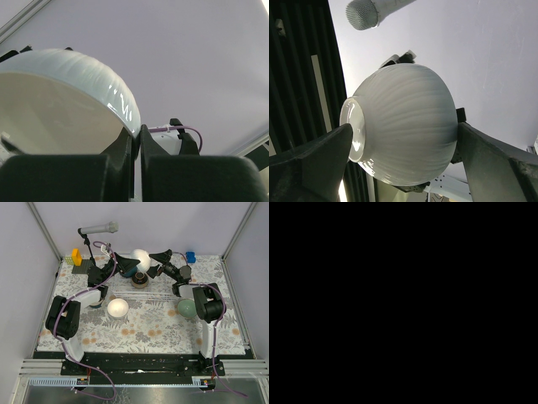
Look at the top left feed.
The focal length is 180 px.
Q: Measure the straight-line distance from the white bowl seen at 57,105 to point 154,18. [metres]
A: 0.653 metres.
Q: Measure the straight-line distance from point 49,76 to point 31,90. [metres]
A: 0.065 metres.
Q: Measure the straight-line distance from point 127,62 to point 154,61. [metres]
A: 0.114 metres.
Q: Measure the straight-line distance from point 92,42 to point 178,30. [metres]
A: 0.351 metres.
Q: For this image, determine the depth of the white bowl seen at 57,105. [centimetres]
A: 17.0 centimetres.
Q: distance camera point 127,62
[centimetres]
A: 75.3 centimetres.
